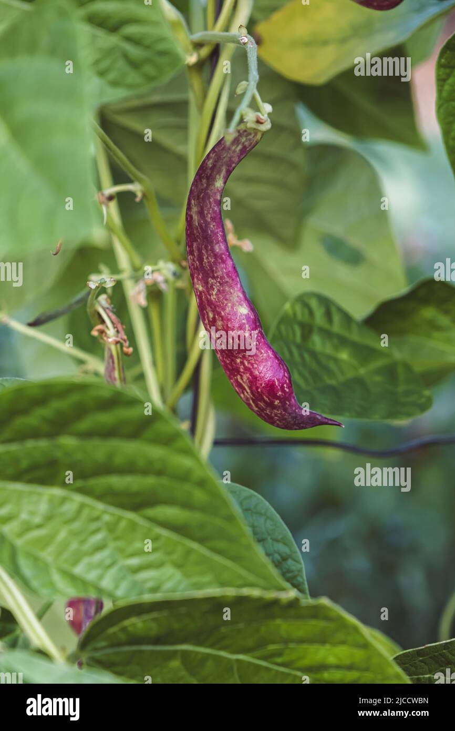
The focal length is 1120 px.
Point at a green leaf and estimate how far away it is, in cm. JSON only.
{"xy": [237, 640], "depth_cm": 37.9}
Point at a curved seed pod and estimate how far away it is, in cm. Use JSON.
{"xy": [232, 298], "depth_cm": 40.0}
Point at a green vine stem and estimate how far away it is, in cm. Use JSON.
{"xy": [129, 287], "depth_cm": 52.0}
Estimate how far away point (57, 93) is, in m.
0.322
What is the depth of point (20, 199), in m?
0.314
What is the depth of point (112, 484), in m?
0.354
